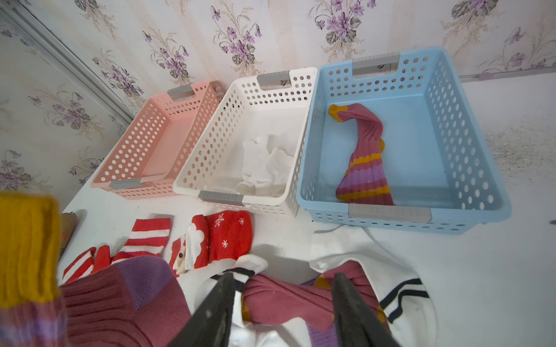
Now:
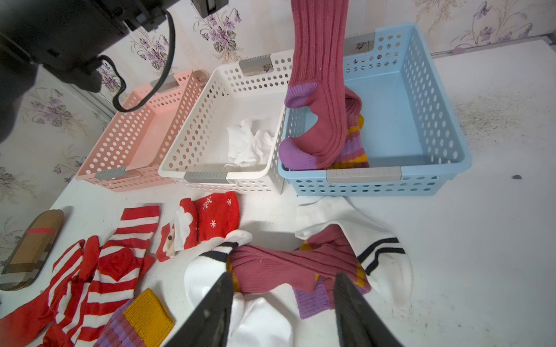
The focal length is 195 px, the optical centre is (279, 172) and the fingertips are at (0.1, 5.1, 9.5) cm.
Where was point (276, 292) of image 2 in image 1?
[288, 326]
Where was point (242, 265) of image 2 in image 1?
[254, 295]
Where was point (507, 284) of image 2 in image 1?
out of view
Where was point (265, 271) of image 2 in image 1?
[278, 303]
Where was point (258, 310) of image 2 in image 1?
[269, 344]
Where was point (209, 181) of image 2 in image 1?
[224, 202]
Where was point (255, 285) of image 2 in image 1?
[266, 316]
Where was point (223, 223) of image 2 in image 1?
[235, 244]
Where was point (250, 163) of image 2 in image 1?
[265, 183]
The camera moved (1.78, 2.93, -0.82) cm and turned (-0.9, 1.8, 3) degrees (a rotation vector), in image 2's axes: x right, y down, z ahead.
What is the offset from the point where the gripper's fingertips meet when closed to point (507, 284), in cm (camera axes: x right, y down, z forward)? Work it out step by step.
Same point in image 1: out of view, so can't triangulate
Estimated depth ≈ 20.4 cm
Right of the camera ≈ 23.9 cm
Down from the camera ≈ 11.0 cm
Offset = (right, down, depth) - fingertips = (23.9, 11.0, 20.4) - (0.1, 5.1, 9.5) = (23.8, 5.9, 10.9) cm
Between the fingers? no
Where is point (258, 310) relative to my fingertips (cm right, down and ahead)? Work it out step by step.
Same point in image 1: (269, 344)
Lens distortion: small
Without the rotation = (269, 344) rotated by (0.9, -1.8, -3) degrees = (272, 339)
Parallax in y = 339 - 310 = 29 px
Pixels from centre = 339 - 172 = 167 px
Depth = (focal length × move down - pixels from centre × move ahead) / parallax = (195 × 2.93 - 167 × (-0.82)) / 29 = (571.35 - (-136.94)) / 29 = 708.29 / 29 = 24.4 cm
Right of the camera ≈ -2.7 cm
Down from the camera ≈ 16.2 cm
Offset = (right, down, depth) - fingertips = (-2.7, 16.2, 24.4) - (0.1, 5.1, 9.5) = (-2.8, 11.1, 14.9) cm
Between the fingers? no
